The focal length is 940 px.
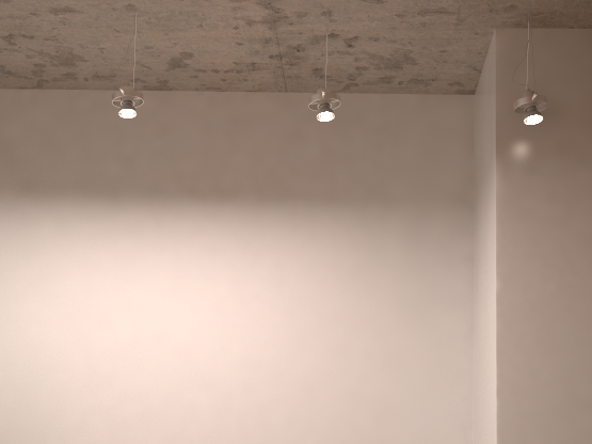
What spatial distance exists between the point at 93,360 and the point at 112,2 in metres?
1.69

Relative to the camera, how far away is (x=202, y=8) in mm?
3982

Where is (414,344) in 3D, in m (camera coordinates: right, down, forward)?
(0.55, 0.57, 4.43)

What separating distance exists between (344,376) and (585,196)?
1371 millimetres

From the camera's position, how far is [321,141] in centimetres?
473

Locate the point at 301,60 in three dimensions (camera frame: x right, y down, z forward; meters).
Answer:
(0.02, -0.76, 4.44)

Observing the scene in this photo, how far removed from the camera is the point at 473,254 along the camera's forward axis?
4.53 metres

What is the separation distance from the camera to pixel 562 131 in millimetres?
3917

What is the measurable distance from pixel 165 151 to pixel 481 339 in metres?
1.82

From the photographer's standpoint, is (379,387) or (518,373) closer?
(518,373)

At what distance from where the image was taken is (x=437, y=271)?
4518 millimetres

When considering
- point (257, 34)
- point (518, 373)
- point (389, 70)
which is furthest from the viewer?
point (389, 70)

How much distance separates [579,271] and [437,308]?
2.84 ft

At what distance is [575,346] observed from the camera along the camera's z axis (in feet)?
12.1

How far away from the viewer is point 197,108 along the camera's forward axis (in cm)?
482

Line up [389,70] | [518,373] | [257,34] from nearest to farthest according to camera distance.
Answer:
[518,373] → [257,34] → [389,70]

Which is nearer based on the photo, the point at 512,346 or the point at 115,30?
the point at 512,346

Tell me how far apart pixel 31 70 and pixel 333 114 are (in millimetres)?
1729

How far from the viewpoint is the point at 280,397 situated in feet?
14.4

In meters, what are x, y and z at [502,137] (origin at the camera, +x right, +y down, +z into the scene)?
(0.85, -0.35, 3.93)

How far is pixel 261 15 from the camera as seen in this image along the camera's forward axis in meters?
4.03

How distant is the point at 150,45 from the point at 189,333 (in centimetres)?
137

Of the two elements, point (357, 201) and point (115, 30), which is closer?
point (115, 30)
